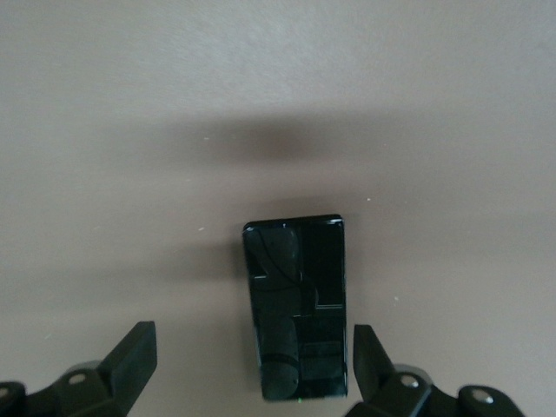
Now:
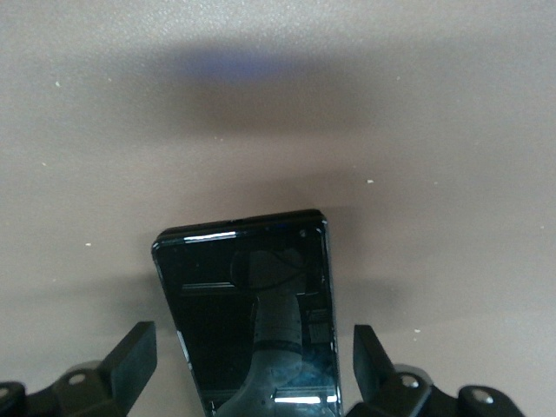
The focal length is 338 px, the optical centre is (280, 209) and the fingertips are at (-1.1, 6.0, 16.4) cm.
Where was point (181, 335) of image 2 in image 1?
[250, 298]
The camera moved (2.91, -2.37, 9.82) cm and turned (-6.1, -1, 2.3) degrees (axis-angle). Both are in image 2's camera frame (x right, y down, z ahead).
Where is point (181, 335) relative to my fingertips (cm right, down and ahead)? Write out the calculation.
Same point in image 1: (250, 298)
Lens distortion: small
With the camera's turn undone = (250, 298) rotated by (6.1, 1, -2.3) degrees = (259, 261)
Disparity in x = 259 - 181 = 78 px
Pixels from centre = 259 - 280 = -21 px
Depth = (focal length * move right - pixels from centre * move ahead) / disparity = (338 * 2.91 - (-21) * 9.82) / 78 = (983.58 - (-206.22)) / 78 = 1189.8 / 78 = 15.3 cm
Right of the camera = (x - centre x) * depth / focal length = (181 - 280) * 15.3 / 338 = -4.5 cm
Down from the camera = (y - centre y) * depth / focal length = (335 - 209) * 15.3 / 338 = 5.7 cm
Offset = (right, down, depth) - fingertips = (-4.5, 5.7, 15.3) - (-1.1, 6.0, 16.4) = (-3.4, -0.3, -1.1) cm
Would closing now pinch that exact spot? maybe
